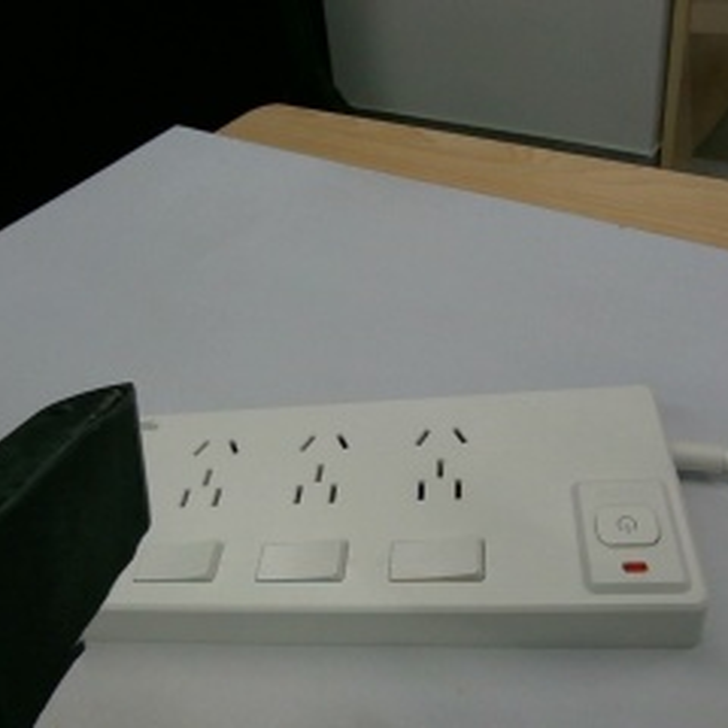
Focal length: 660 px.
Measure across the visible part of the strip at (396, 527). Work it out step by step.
Physical span ≈ 8.6 cm
Edges: (395, 641), (398, 402)
Apparent span = √((398 − 395)² + (641 − 402)²) = 239 px
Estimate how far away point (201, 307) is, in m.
0.370
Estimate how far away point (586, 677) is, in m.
0.195
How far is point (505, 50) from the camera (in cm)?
138.8
